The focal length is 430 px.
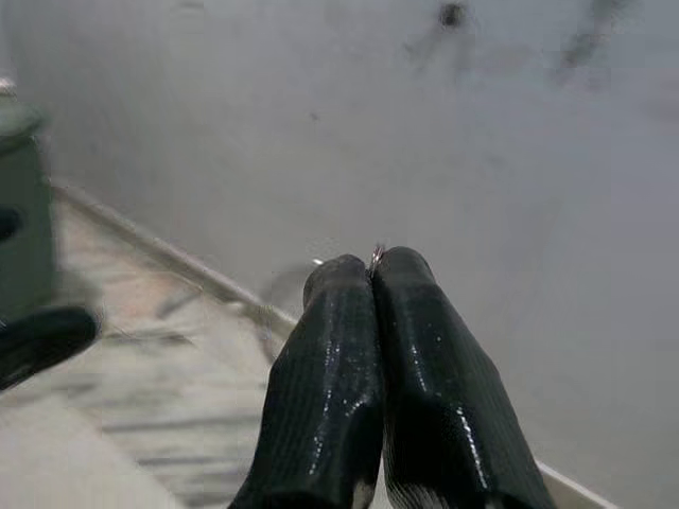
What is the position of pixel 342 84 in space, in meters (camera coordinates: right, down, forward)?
(0.008, -0.344, 0.905)

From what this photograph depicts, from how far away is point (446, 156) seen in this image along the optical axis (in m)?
0.847

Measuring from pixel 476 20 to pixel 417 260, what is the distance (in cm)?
78.5

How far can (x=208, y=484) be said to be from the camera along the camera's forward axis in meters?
0.865

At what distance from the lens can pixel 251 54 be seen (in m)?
1.003

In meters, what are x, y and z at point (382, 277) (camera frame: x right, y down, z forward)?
(0.008, 0.005, 0.081)

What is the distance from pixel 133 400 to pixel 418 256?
106.5cm

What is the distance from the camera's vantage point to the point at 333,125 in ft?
3.092

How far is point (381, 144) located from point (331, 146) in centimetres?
12.2

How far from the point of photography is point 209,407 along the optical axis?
985mm

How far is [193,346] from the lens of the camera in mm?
1140

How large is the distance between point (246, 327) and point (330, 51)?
2.485 feet

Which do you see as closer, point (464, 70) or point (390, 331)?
point (390, 331)

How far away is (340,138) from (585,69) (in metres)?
0.473

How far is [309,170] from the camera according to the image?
101.8 cm

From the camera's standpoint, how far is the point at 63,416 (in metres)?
0.932

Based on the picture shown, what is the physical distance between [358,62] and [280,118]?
0.778 ft

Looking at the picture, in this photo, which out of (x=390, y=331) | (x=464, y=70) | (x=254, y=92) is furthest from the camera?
(x=254, y=92)

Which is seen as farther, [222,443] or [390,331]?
[222,443]

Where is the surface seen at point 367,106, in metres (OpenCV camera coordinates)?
(0.061, -0.293, 0.891)

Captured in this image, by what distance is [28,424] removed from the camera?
91.3 cm

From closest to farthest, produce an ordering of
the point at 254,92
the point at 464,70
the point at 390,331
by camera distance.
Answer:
1. the point at 390,331
2. the point at 464,70
3. the point at 254,92
